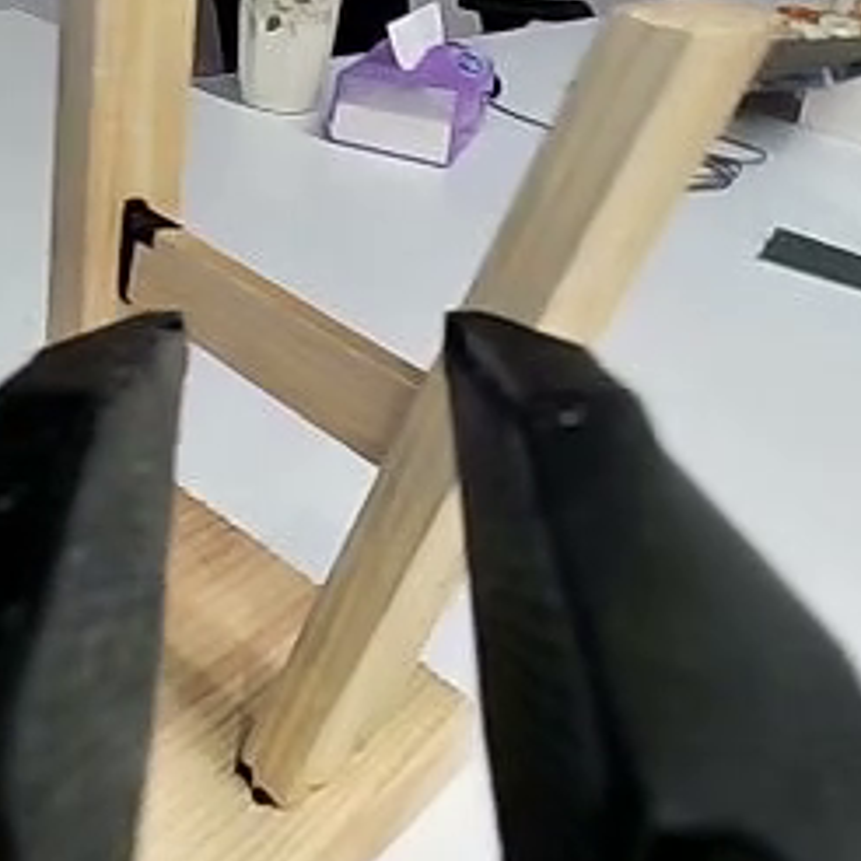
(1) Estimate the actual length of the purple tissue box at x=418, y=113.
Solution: 10.4 cm.
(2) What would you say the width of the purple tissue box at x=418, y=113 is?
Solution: 6.8 cm.
